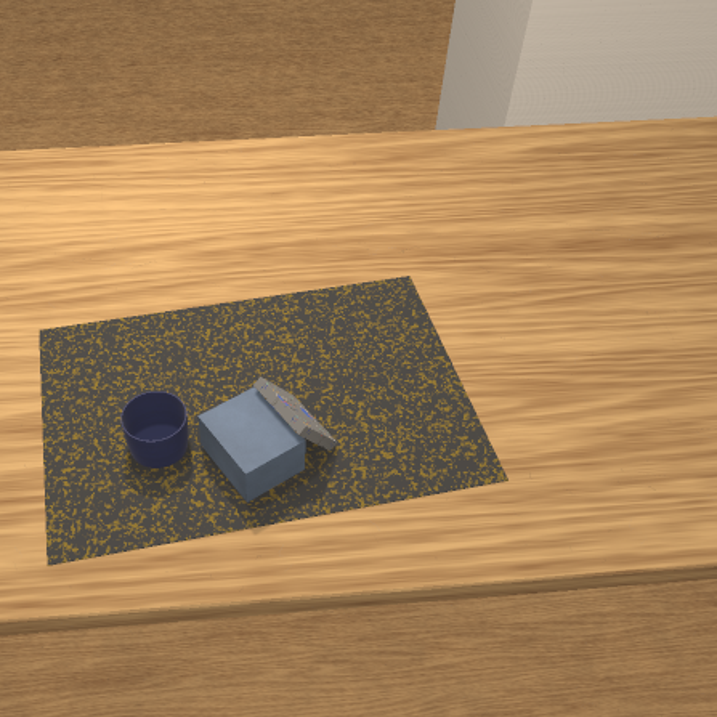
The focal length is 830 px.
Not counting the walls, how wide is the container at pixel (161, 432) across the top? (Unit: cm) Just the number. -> 6.3
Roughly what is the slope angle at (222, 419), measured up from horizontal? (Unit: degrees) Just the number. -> 0
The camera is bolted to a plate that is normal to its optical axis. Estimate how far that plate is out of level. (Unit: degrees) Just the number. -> 44
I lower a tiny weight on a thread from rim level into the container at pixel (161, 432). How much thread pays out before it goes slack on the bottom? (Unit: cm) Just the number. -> 4.5
